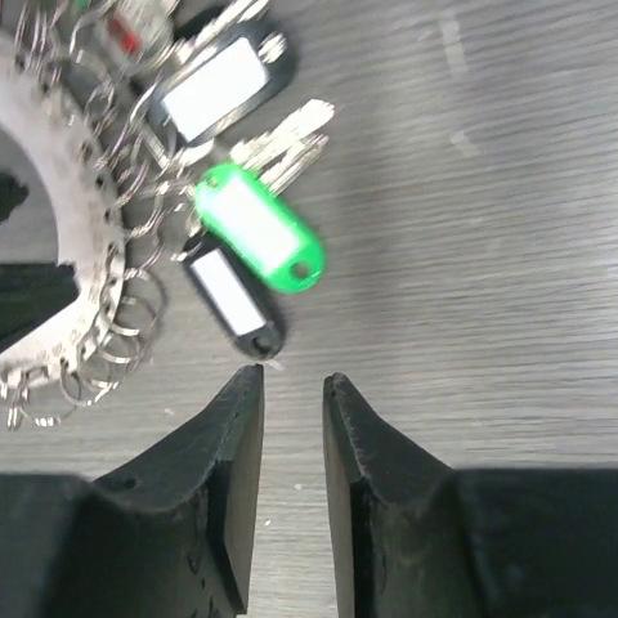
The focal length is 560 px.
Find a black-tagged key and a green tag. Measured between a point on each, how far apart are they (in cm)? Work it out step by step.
Black-tagged key: pixel (238, 299), depth ≈ 18.4 cm
Green tag: pixel (246, 215), depth ≈ 17.4 cm
Gap across the image ≈ 2.6 cm
Depth gap = 18.4 - 17.4 = 1.0 cm
Straight-line distance = sqrt(gap across the image^2 + depth gap^2) = sqrt(2.6^2 + 1.0^2) = 2.8 cm
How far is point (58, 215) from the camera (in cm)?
19.9
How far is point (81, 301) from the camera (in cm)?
20.8
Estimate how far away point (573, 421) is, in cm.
17.5
